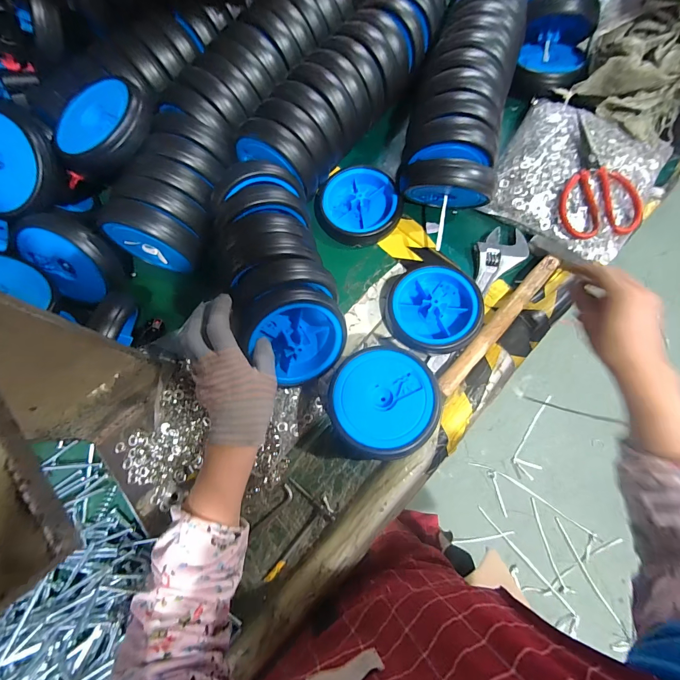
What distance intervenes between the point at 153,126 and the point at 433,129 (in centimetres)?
38.0

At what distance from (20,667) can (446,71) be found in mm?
914

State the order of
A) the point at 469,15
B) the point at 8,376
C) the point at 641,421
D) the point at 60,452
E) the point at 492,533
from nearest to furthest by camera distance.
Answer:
the point at 8,376 < the point at 641,421 < the point at 60,452 < the point at 469,15 < the point at 492,533

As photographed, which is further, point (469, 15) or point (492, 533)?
point (492, 533)

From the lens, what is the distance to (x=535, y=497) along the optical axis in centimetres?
103.4

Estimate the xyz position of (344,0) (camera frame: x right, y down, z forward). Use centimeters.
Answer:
(0.7, -56.1, 54.2)

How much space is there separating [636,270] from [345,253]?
1827 mm

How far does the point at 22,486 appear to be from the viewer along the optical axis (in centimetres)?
14.4

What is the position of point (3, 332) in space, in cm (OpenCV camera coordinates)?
(-24.7, -0.6, 24.1)

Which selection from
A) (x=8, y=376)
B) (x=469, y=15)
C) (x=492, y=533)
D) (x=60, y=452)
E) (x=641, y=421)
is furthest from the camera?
(x=492, y=533)

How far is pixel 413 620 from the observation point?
29.8cm

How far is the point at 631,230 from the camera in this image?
1.580 feet

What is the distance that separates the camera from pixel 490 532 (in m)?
1.016

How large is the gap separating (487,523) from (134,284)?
1147 mm

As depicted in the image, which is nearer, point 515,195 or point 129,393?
point 129,393

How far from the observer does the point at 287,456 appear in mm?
445

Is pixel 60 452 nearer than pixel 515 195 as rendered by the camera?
Yes

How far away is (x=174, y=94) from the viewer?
0.470 metres

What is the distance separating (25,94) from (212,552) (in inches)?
26.81

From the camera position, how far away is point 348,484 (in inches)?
17.05

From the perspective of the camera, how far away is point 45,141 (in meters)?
0.416

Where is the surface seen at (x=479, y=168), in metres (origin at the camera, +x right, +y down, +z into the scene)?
(0.187, -0.229, 0.439)

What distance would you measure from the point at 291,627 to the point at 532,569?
3.063ft
